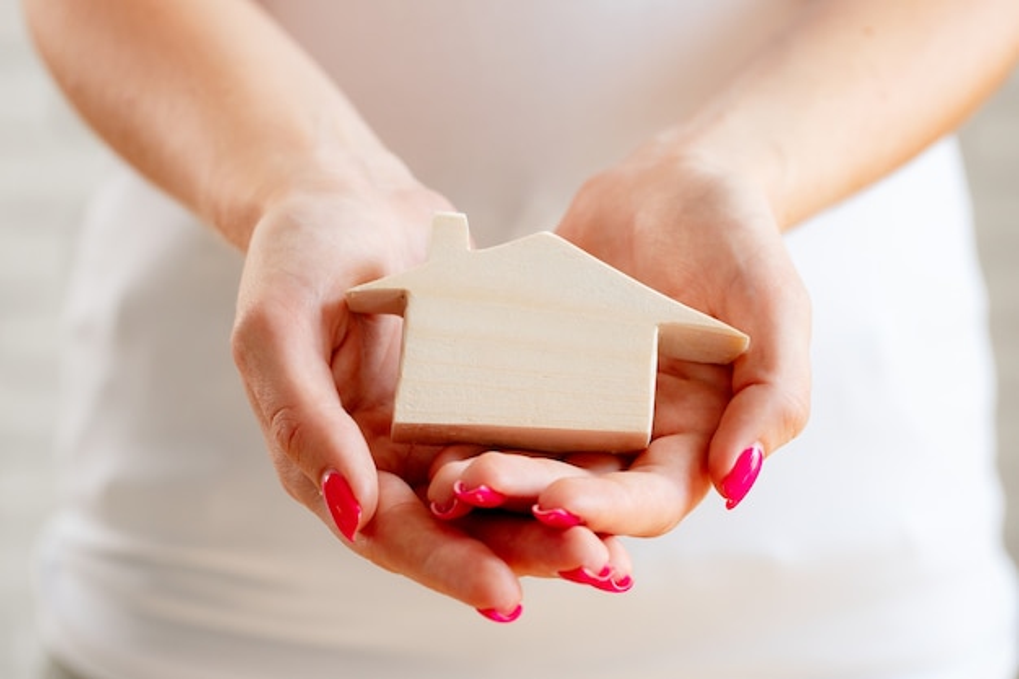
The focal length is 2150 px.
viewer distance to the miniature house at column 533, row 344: 57.1cm
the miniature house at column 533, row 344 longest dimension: 10.2cm
